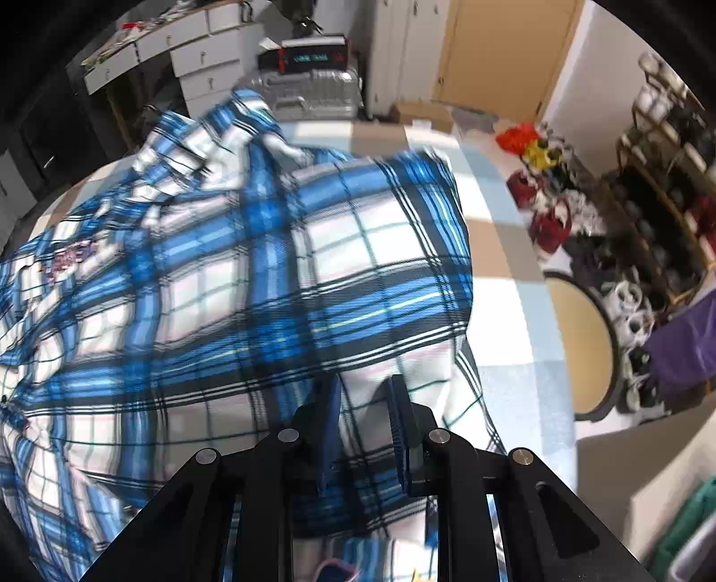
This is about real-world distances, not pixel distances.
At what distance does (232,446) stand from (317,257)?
108 millimetres

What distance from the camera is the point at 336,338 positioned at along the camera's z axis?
0.129 meters

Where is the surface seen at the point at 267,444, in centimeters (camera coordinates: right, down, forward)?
(-2.9, 4.1, 7.1)

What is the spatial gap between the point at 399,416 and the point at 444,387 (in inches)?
1.56

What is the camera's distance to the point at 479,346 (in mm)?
152

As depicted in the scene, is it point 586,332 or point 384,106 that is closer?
point 586,332

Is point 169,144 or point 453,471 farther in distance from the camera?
point 169,144

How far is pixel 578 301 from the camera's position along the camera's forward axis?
369 mm

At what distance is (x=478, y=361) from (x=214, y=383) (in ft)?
0.476

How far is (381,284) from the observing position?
13.7cm

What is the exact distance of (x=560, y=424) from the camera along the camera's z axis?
13.3 centimetres

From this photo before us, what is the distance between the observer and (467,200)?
21.2cm

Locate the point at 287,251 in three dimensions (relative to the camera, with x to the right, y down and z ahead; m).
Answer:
(-0.044, -0.032, 0.149)

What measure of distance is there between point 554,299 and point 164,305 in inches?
18.91

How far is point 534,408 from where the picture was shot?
13.7 cm

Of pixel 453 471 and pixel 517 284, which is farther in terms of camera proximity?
pixel 517 284

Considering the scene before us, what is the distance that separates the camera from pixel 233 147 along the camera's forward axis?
0.203m

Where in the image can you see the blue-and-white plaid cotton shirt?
(251, 278)
